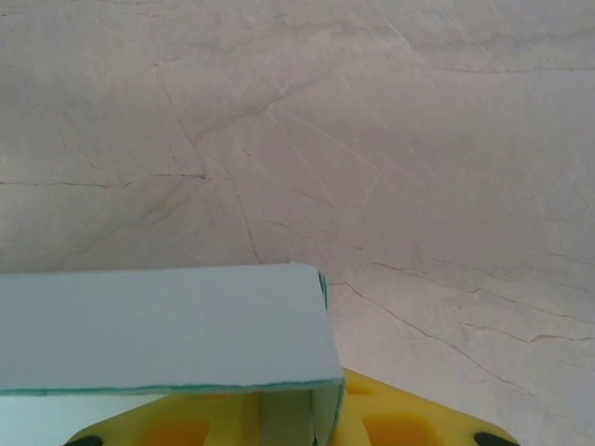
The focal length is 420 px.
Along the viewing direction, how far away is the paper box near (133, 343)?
That's 3.0 in.
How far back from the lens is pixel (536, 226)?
Looks like 7.9 in.
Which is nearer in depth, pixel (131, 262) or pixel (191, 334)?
Going with pixel (191, 334).
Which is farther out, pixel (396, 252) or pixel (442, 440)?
I'd go with pixel (396, 252).
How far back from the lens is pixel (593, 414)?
The depth is 7.8 in.
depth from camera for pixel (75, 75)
That's 7.7 in.
